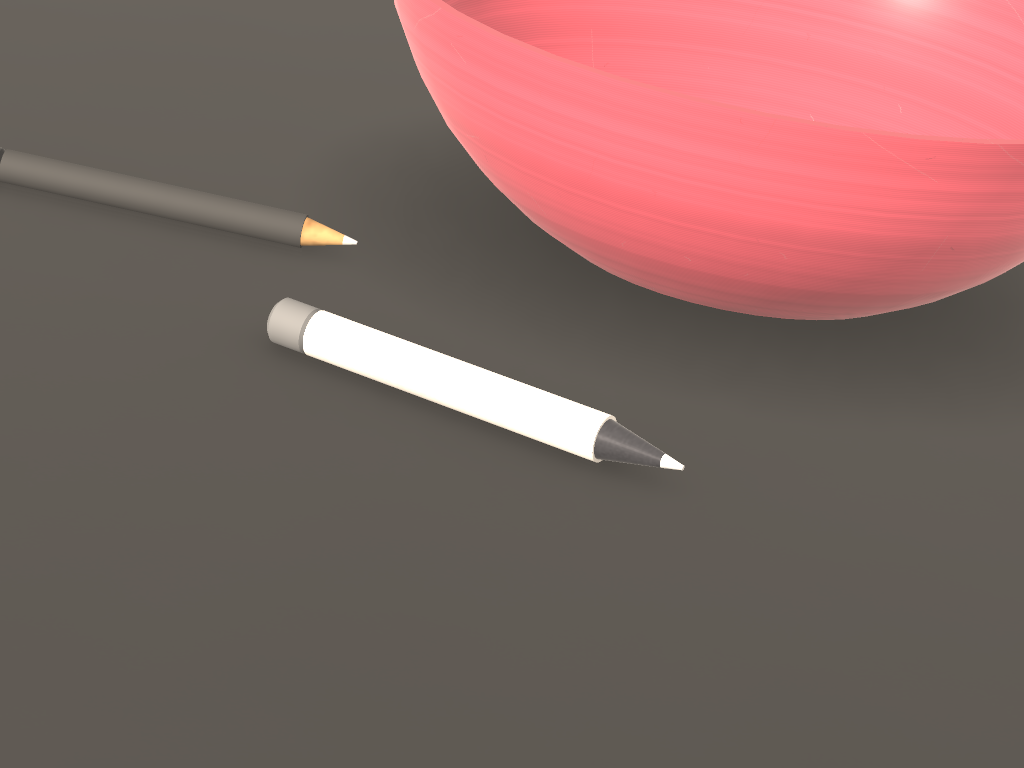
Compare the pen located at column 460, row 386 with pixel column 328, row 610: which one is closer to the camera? pixel column 328, row 610
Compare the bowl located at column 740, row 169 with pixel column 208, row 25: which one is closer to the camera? bowl located at column 740, row 169
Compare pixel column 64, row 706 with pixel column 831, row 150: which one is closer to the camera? pixel column 64, row 706
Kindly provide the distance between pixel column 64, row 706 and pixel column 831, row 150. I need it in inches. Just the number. 9.2
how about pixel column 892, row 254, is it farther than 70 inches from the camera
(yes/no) no
